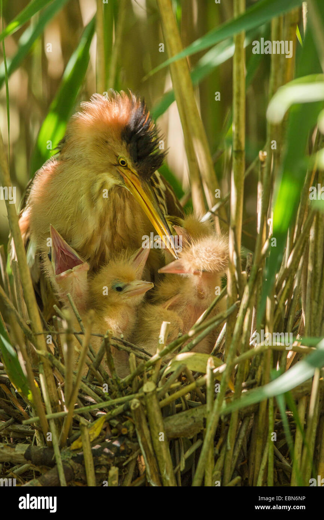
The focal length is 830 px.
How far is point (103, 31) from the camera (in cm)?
45.8
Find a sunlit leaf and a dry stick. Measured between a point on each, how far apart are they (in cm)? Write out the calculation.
Sunlit leaf: at (63, 100), depth ≈ 46.6 cm
Dry stick: at (228, 368), depth ≈ 33.9 cm
Offset across the image ≈ 15.7 cm
Depth offset = 46.6 − 33.9 = 12.7 cm
Distance = √(offset across the image² + depth offset²) = √(15.7² + 12.7²) = 20.2 cm
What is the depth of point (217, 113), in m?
0.551
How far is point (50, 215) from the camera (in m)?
0.474
